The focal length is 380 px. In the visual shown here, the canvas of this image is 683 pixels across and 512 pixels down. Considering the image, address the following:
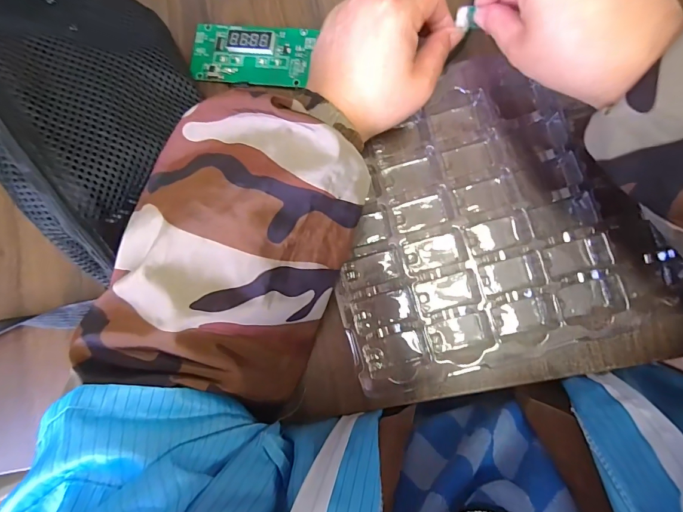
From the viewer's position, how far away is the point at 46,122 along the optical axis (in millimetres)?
218

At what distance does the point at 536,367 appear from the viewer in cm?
26.3

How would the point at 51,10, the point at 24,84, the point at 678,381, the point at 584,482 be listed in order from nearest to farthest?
the point at 584,482 → the point at 24,84 → the point at 51,10 → the point at 678,381

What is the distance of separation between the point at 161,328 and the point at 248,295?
0.046m

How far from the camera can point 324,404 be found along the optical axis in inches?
10.92

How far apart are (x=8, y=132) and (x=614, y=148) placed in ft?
1.063

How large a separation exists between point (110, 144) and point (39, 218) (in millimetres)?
58

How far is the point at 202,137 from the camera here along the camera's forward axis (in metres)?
0.228

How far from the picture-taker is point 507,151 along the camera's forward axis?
273 mm

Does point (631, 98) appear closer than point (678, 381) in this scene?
Yes

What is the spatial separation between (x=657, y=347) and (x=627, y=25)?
214 mm

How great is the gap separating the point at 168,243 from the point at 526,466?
0.236 metres

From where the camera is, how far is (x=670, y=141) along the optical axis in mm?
167

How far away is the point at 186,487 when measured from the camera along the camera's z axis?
17.1cm

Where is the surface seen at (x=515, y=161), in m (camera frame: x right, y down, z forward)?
(0.130, -0.071, 0.272)

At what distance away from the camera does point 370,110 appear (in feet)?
0.719

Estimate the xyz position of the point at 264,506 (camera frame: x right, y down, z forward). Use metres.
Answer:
(-0.036, 0.118, 0.182)

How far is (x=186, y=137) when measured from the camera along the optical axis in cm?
23.0

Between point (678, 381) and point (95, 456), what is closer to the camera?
point (95, 456)

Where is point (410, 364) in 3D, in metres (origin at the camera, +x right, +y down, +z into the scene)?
(0.049, 0.078, 0.269)

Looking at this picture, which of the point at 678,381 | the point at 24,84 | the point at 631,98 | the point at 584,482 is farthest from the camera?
the point at 678,381

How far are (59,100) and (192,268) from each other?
0.426ft

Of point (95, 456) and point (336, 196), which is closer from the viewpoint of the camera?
point (95, 456)
